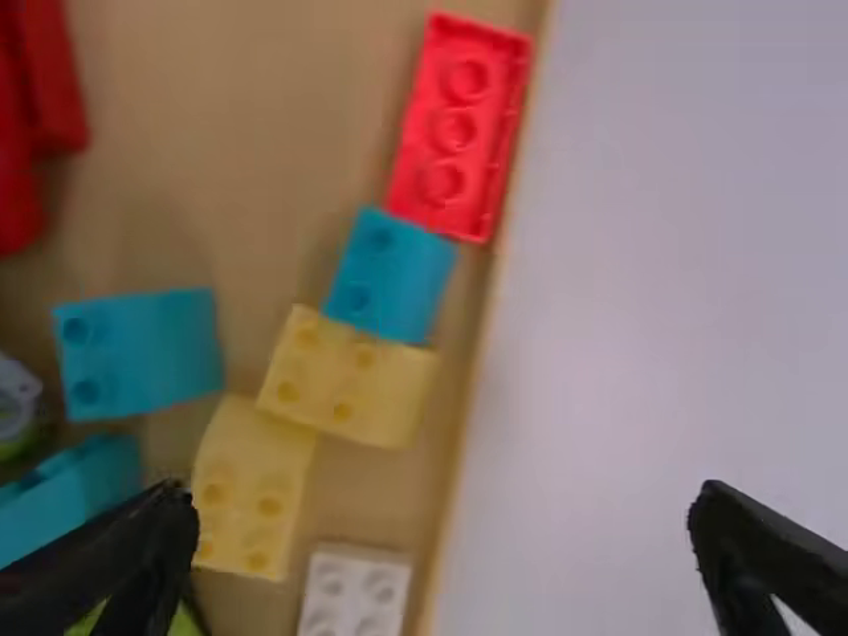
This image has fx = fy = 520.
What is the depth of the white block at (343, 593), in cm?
16.8
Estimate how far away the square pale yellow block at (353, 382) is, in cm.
16.5
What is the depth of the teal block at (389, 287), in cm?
14.5
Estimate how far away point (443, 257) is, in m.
0.155
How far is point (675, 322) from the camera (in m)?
0.179
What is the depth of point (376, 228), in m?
0.143
